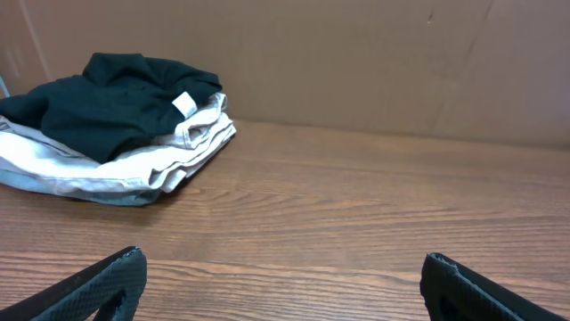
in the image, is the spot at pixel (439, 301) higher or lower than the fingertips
lower

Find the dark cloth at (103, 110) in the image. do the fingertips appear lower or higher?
lower

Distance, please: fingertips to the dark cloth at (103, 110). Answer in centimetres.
approx. 33.5 centimetres

